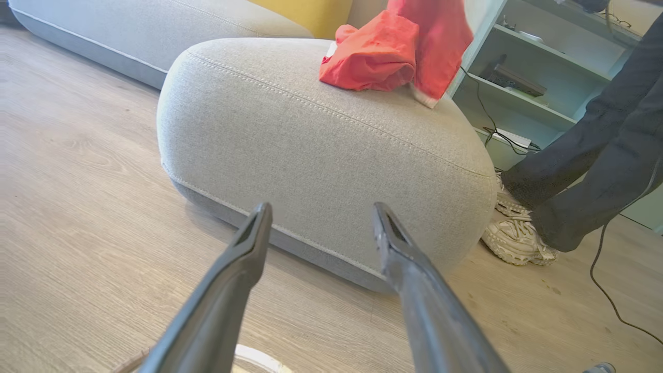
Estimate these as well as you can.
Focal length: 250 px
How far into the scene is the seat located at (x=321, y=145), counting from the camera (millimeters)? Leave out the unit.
359

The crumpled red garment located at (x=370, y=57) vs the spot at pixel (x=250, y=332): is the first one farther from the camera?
no

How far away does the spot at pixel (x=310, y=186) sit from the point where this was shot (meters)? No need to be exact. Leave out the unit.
0.39

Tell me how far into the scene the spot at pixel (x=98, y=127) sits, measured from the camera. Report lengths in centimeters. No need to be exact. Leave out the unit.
67

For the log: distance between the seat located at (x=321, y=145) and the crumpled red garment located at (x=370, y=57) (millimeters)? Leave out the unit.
136

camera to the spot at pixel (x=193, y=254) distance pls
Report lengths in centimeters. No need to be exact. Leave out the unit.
48

